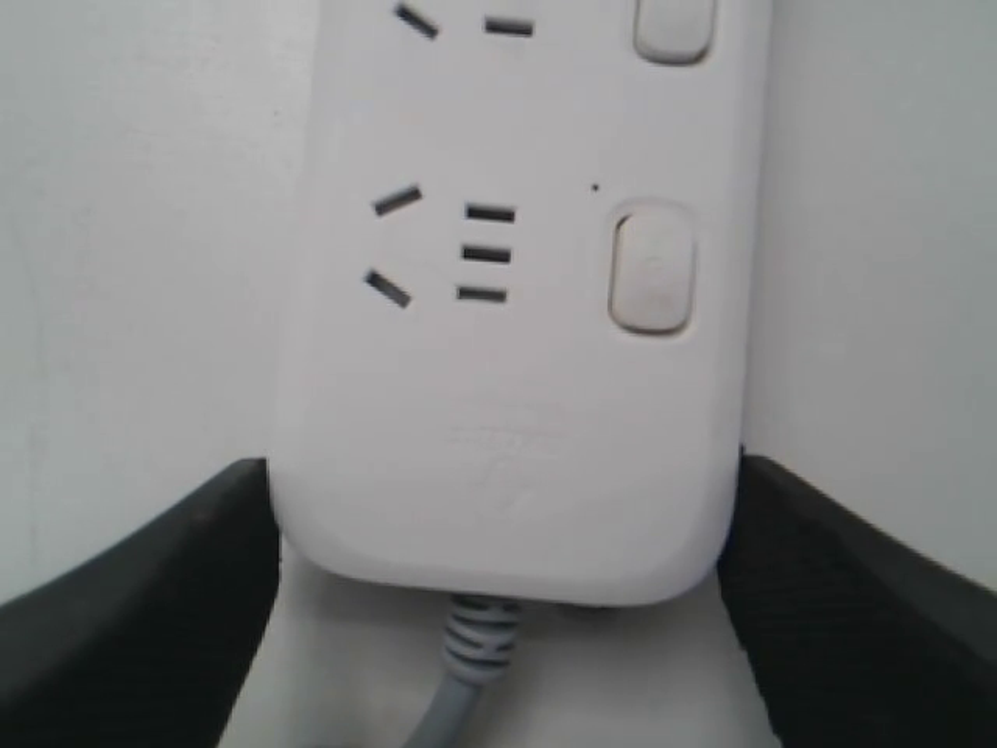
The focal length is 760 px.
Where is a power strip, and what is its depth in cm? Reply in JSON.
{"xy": [514, 366], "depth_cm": 10.9}
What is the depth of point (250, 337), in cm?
14.2
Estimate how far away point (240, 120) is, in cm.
14.5
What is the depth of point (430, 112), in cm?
11.4
